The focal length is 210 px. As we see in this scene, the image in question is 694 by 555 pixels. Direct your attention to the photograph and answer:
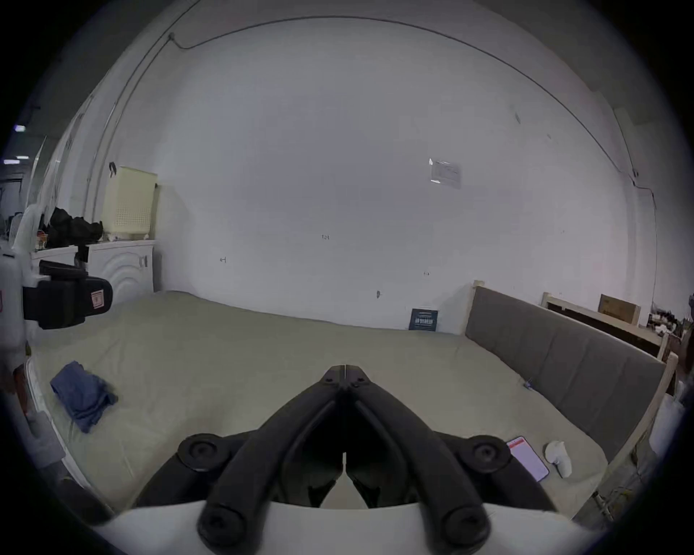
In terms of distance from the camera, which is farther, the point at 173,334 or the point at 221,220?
the point at 221,220

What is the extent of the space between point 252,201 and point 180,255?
681 millimetres

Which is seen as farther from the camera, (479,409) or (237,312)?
(237,312)

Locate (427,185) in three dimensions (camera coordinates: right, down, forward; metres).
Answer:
(0.482, -0.553, 1.085)

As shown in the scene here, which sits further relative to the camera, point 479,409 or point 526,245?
point 526,245

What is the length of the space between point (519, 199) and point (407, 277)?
1.075 m

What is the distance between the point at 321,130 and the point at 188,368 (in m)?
1.337

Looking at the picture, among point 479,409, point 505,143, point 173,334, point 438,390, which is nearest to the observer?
point 479,409

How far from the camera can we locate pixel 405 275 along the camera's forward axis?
1.161 meters

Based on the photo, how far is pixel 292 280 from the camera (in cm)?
115.9

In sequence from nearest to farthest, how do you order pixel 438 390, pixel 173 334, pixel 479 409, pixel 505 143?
pixel 479 409, pixel 438 390, pixel 173 334, pixel 505 143

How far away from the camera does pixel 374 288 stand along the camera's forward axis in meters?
1.170

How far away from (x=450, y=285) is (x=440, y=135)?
97.8 cm

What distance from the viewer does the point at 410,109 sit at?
1000mm

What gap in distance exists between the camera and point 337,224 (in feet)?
3.668

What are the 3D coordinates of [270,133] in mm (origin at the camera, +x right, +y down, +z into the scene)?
(-480, -902, 1022)

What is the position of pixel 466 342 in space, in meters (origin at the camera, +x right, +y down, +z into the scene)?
(0.650, 0.350, 0.962)

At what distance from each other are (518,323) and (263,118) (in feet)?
5.935

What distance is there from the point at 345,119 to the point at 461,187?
838 millimetres

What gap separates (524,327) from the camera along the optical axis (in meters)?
0.627

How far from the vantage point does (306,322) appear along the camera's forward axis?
1.084 m

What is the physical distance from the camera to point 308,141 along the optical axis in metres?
1.038

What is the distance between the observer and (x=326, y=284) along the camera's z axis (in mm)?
1164
